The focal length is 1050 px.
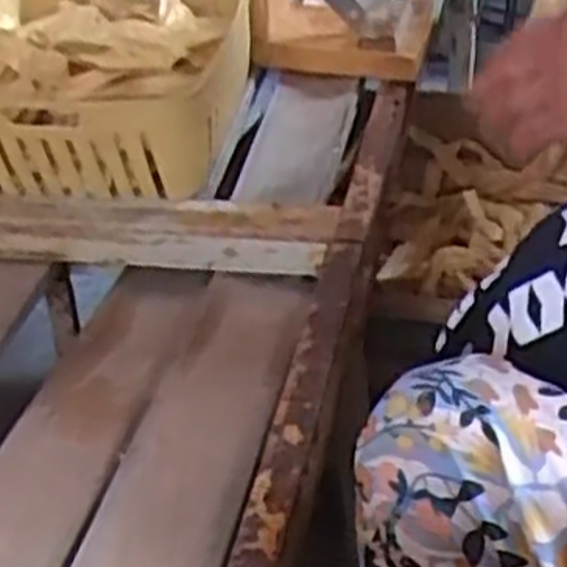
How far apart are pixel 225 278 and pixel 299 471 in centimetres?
16.4

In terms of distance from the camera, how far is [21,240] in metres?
0.64

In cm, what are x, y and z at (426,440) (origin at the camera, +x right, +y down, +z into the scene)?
(5.4, 5.9, 38.9)

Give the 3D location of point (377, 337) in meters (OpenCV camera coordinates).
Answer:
(0.065, 0.037, 0.717)

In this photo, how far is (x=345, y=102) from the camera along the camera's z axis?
2.352 feet

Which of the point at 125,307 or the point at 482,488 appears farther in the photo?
the point at 125,307

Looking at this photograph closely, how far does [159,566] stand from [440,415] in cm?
13.1

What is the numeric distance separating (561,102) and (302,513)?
0.28 meters

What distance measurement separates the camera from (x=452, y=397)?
0.40 meters

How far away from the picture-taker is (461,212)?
840mm

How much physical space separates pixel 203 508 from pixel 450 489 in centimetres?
11.8

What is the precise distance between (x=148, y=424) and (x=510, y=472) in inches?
7.47

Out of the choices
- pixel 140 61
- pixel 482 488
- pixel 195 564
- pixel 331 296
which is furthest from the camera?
pixel 140 61

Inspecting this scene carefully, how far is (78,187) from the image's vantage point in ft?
2.13

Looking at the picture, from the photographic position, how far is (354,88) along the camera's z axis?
0.73 m

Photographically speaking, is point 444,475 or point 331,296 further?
point 331,296

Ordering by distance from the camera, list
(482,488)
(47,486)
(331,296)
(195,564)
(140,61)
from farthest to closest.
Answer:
(140,61)
(331,296)
(47,486)
(195,564)
(482,488)

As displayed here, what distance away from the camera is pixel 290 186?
65.9 centimetres

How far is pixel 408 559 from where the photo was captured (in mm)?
399

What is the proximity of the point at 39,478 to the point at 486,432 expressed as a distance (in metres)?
0.21

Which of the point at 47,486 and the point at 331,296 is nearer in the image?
the point at 47,486

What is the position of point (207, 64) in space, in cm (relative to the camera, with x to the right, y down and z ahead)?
(-4.4, -13.1, 65.2)

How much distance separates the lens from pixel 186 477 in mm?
463
